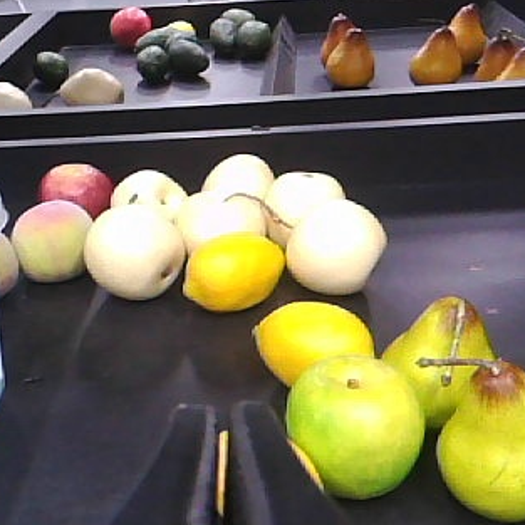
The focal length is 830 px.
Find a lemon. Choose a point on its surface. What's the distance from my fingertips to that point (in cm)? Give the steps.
Where the fingertips would meet: pixel (214, 468), depth ≈ 12.0 cm
Lemon: pixel (232, 272), depth ≈ 66.7 cm
Ahead = object depth - fingertip depth = 66.7 - 12.0 = 54.7 cm
Right of the fingertips ≈ 1.5 cm
Down from the fingertips ≈ -2.1 cm
Straight-line distance = √(ahead² + right² + down²) = √(54.7² + 1.5² + (-2.1)²) = 54.8 cm
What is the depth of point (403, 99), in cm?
100.1
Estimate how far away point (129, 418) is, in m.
0.58
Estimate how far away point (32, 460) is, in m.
0.54
